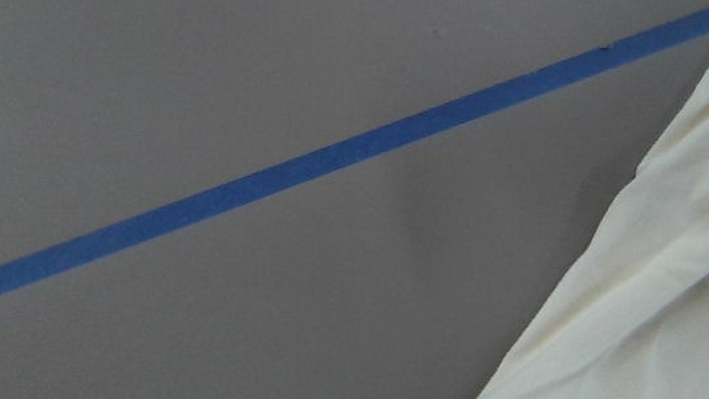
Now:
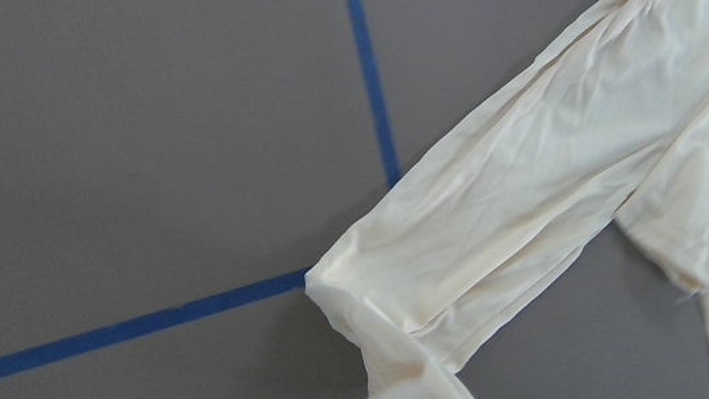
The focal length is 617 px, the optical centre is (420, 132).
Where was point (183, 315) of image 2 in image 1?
[620, 56]
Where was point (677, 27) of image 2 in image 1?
out of view
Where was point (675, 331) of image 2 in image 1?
out of view
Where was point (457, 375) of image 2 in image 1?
out of view
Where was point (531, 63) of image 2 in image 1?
out of view
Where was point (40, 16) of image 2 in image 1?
out of view
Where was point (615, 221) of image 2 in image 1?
out of view
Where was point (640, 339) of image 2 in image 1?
out of view
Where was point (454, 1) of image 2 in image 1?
out of view
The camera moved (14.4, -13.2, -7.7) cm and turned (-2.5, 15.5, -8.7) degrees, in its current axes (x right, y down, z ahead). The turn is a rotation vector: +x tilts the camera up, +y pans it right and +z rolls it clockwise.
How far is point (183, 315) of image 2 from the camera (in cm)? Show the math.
Same point in image 1: (620, 56)
Lens distortion: small
Corrected for the turn = (620, 56) rotated by (2.5, -15.5, 8.7) degrees = (458, 50)
Shift in x = 458 - 183 = 275 px
Pixels from centre = 458 - 420 = 38 px
Depth = (focal length · move right - pixels from centre · move ahead) / shift = (617 · 14.4 - 38 · (-7.7)) / 275 = (8884.8 - (-292.6)) / 275 = 9177.4 / 275 = 33.4 cm
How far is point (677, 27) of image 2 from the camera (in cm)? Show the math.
Same point in image 1: out of view, so can't triangulate
Depth ≈ 46.9 cm
